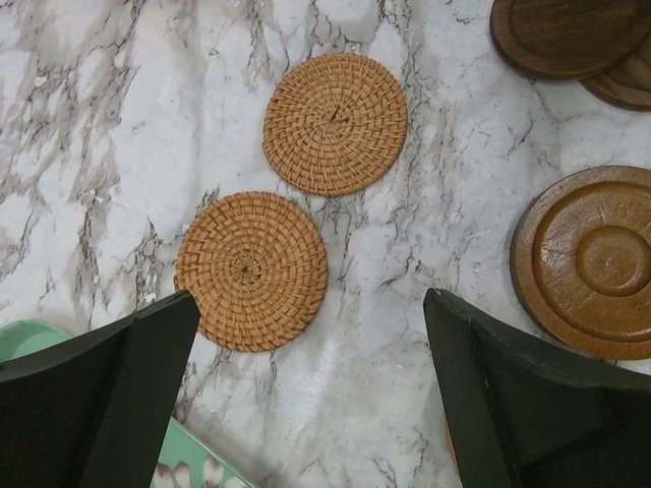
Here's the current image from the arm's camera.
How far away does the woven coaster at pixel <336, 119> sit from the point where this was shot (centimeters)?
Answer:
26.4
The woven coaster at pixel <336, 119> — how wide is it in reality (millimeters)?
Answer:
96
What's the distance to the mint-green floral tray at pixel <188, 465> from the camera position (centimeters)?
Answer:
26.1
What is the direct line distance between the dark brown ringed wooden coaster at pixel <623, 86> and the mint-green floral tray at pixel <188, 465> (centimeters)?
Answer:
35.9
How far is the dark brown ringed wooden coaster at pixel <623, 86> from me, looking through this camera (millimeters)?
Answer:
233
